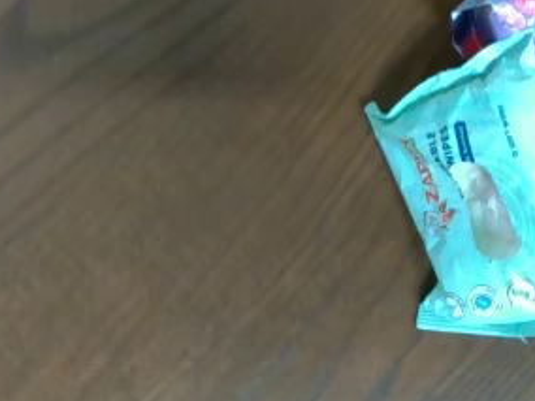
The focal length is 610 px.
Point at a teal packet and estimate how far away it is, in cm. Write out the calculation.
Position in the image: (466, 132)
Opposite edges: (436, 76), (532, 336)
Size in the image = √((532 - 436)² + (336 - 76)²) = 277 px
Real size ≈ 11.7 cm
Distance = focal length × real size / size in the image = 610 × 11.7 / 277 = 25.8 cm
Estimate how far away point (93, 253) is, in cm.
30.3
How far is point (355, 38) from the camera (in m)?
0.30
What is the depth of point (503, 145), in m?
0.24
